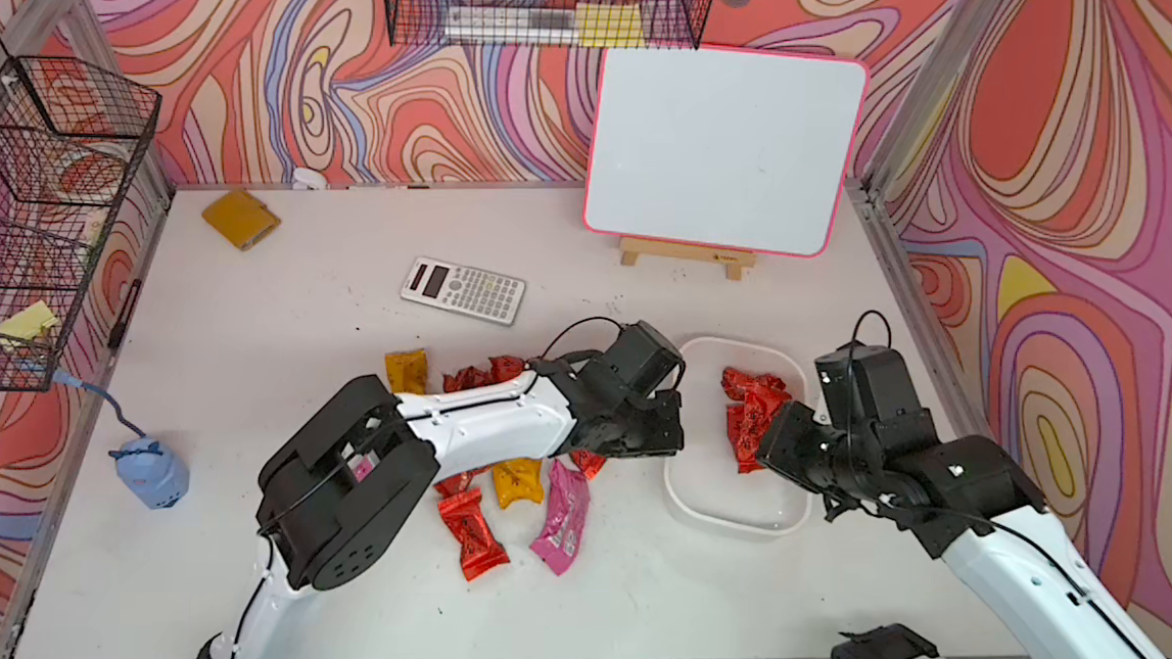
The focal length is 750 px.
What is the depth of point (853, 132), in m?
1.003
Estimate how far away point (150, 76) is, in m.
1.095
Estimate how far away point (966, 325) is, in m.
1.053
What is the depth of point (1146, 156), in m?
0.754
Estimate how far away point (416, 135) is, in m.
1.190
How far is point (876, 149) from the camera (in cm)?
121.5
